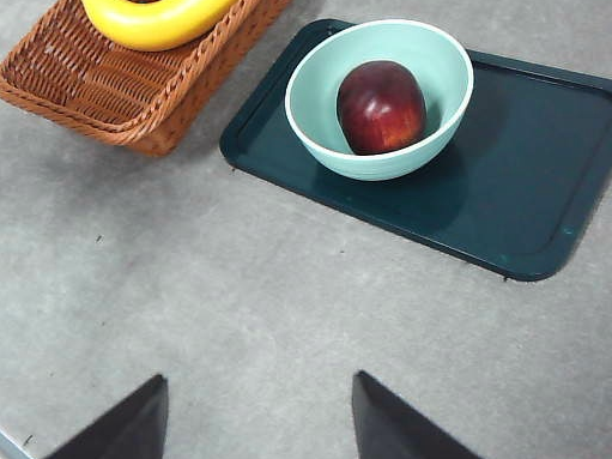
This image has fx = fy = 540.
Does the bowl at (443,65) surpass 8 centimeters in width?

yes

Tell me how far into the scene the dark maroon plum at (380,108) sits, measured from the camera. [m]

0.347 meters

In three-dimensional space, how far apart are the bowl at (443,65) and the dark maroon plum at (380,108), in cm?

5.9 centimeters

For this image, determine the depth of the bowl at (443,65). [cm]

36.3 centimeters

